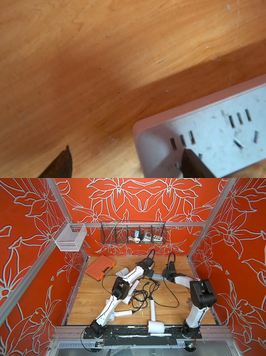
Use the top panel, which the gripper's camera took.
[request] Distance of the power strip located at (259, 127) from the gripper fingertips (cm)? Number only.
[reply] 9.0
